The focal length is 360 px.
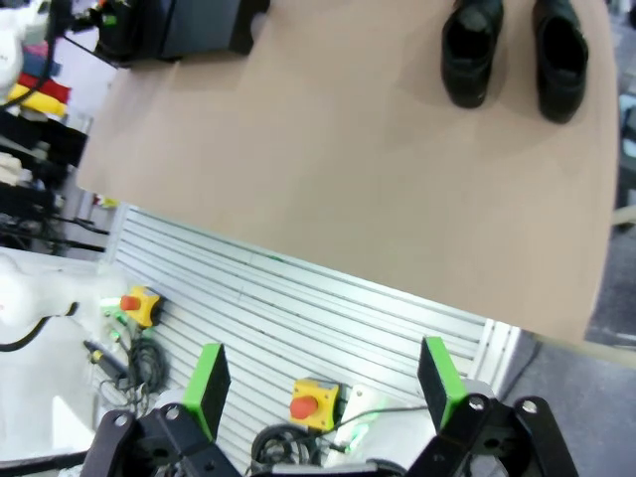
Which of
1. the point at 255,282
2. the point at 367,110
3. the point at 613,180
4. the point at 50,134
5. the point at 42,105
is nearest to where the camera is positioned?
the point at 613,180

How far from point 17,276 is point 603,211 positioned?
1.044 metres

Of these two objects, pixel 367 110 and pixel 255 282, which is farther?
pixel 255 282

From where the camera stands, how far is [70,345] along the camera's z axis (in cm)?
97.6

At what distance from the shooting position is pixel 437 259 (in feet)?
1.530

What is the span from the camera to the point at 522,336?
1144mm

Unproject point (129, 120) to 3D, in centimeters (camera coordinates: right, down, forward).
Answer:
(-48.0, -31.4, 79.1)

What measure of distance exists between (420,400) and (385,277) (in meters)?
0.250

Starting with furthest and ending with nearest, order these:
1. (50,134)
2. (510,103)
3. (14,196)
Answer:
(14,196)
(50,134)
(510,103)

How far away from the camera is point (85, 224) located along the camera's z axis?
2100 mm

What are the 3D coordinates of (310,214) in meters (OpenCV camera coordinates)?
(-0.014, -0.047, 0.550)

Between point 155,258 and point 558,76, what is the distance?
91.9 cm

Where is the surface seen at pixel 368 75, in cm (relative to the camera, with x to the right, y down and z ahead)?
(7.9, -27.7, 54.2)

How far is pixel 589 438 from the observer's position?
0.946 metres

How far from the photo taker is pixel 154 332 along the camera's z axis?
834 millimetres

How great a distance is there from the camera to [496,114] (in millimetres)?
454

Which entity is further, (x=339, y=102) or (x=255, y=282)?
(x=255, y=282)

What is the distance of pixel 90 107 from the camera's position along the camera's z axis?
2.636 metres

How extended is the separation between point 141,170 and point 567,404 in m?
1.545

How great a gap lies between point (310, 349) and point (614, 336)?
3.888 feet

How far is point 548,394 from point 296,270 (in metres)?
1.072

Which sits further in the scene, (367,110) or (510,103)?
(367,110)

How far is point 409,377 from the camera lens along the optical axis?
58.3cm
